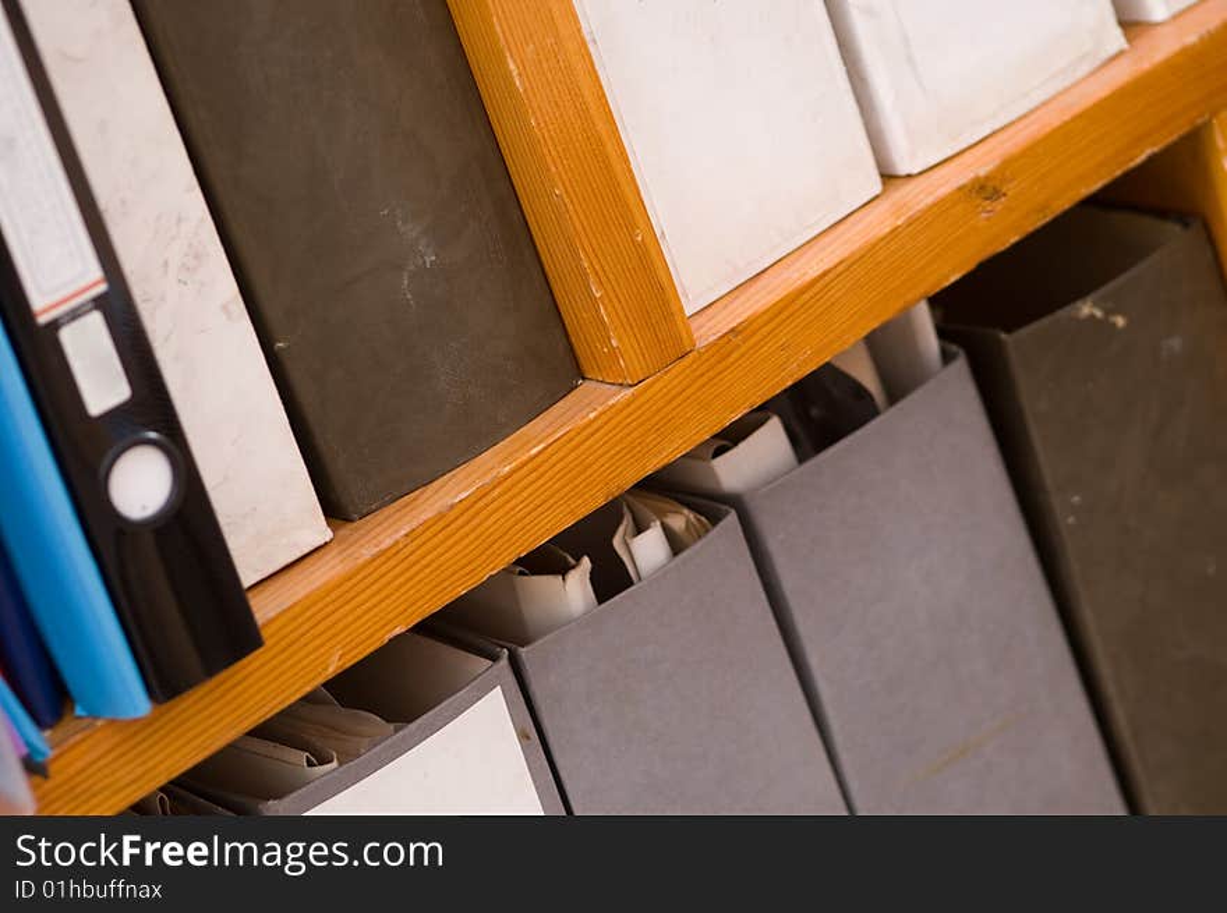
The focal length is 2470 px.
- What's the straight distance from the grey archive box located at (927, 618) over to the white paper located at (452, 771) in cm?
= 23
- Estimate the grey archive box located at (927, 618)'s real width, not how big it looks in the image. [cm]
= 11
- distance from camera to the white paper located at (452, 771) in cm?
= 90
